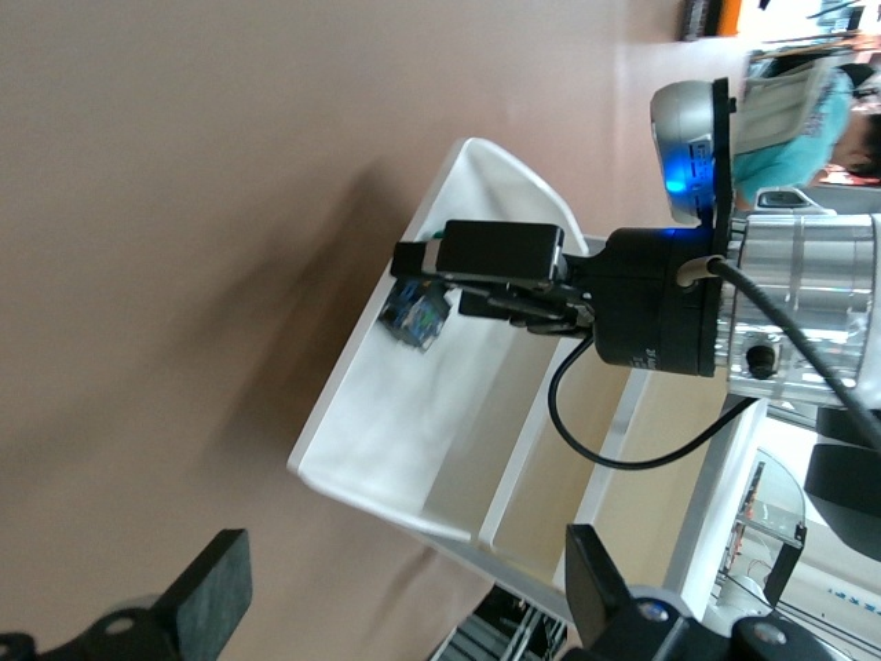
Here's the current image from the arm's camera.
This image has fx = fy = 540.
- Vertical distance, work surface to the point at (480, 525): 14.6 centimeters
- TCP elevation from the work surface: 23.7 centimeters
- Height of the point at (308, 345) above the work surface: 0.0 centimeters
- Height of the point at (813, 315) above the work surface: 31.5 centimeters
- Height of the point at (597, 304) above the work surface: 22.1 centimeters
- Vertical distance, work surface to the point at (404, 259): 11.2 centimeters
